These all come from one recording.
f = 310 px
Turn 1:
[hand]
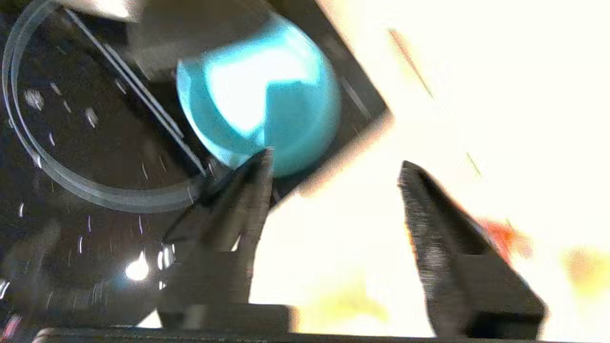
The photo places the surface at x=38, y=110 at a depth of 260 millimetres.
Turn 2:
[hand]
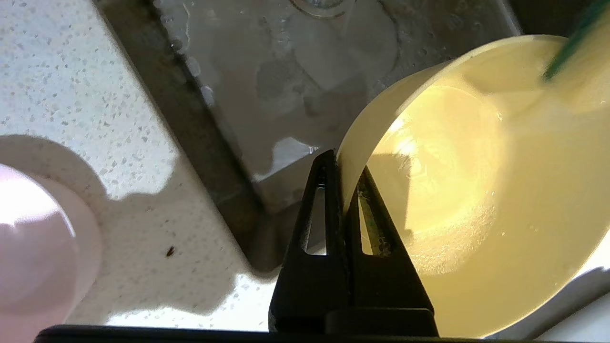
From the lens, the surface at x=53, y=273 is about 205 millimetres away.
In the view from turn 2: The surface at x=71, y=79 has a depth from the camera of 217 millimetres.
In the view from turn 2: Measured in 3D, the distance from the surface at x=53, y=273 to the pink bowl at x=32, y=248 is 23 millimetres.
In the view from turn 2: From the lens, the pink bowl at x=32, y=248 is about 207 millimetres away.
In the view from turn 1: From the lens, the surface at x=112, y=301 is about 271 millimetres away.
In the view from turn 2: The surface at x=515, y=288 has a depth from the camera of 153 millimetres.
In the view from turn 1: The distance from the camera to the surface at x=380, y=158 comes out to 327 millimetres.
